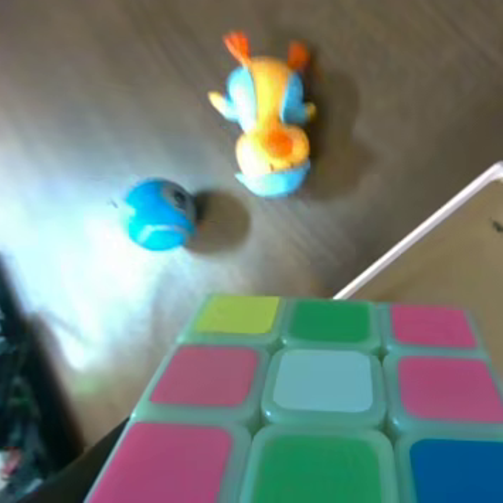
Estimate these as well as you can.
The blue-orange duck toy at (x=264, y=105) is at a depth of 331 mm.
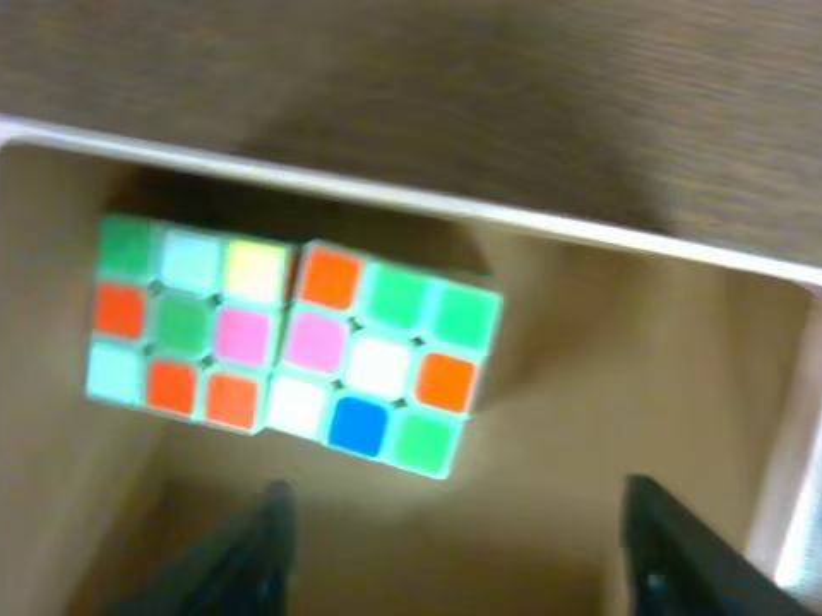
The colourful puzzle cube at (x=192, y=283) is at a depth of 157 mm.
